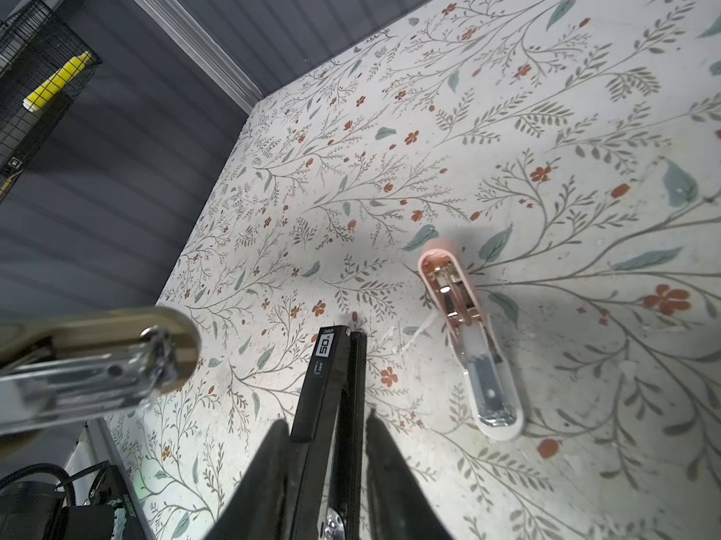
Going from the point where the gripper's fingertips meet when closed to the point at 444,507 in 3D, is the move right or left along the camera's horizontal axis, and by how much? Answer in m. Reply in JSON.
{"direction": "right", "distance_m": 0.060}

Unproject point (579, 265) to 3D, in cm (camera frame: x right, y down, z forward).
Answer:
(13.2, -0.3, 20.2)

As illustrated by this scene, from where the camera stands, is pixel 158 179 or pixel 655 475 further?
pixel 158 179

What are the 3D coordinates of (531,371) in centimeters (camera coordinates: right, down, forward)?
(9.9, 5.6, 19.2)

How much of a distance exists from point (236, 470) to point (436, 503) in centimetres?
19.9

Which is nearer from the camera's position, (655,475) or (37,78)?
(655,475)

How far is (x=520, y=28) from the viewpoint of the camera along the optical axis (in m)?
0.31

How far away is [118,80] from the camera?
0.55 meters

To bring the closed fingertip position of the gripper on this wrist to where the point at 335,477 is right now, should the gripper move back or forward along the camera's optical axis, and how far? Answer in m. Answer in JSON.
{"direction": "back", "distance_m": 0.026}

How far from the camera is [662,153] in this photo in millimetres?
202

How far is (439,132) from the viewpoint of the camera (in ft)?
1.04

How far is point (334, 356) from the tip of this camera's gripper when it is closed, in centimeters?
13.7

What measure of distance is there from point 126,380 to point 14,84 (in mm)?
673

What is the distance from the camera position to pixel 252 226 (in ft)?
1.55

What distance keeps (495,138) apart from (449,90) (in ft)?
0.32

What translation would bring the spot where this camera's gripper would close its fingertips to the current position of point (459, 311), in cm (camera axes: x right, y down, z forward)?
(7.2, -2.4, 10.3)

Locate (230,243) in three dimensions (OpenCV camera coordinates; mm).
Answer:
(-220, -42, 489)

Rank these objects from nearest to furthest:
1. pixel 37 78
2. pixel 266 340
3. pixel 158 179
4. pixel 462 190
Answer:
pixel 462 190 < pixel 266 340 < pixel 37 78 < pixel 158 179

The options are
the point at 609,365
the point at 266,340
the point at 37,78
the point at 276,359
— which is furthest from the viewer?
the point at 37,78

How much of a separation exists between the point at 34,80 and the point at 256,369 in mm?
591

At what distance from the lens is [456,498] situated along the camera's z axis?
0.19 metres

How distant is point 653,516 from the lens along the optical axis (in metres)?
0.15

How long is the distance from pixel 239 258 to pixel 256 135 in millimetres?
311

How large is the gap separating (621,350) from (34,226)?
0.77 m

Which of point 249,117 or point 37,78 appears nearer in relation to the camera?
point 37,78

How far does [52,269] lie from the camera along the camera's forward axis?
1.603 feet

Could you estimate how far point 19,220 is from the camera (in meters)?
0.45
